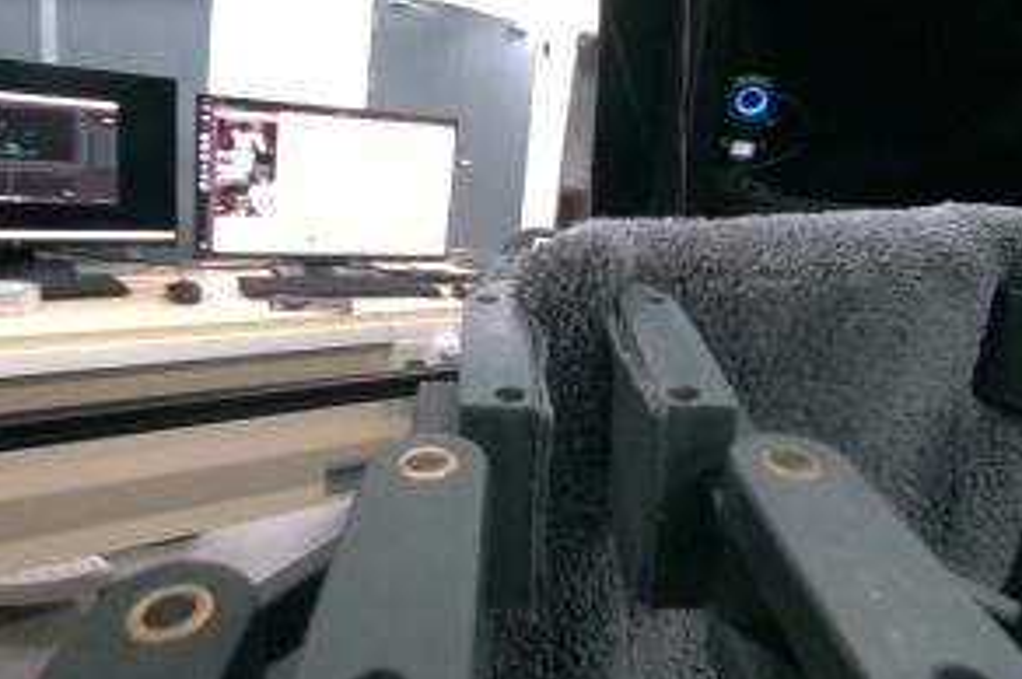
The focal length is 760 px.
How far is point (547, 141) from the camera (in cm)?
573.8
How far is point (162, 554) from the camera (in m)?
1.91
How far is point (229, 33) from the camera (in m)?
4.14
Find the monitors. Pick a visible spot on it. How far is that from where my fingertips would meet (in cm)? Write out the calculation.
Where the fingertips would meet: at (552, 351), depth ≈ 11.4 cm
Monitors: at (323, 180), depth ≈ 177.8 cm
Forward = object depth - fingertip depth = 177.8 - 11.4 = 166.4 cm
Right of the fingertips ≈ -39.3 cm
Down from the fingertips ≈ -29.1 cm
Total distance = sqrt(forward^2 + right^2 + down^2) = sqrt(166.4^2 + (-39.3)^2 + (-29.1)^2) = 173.4 cm
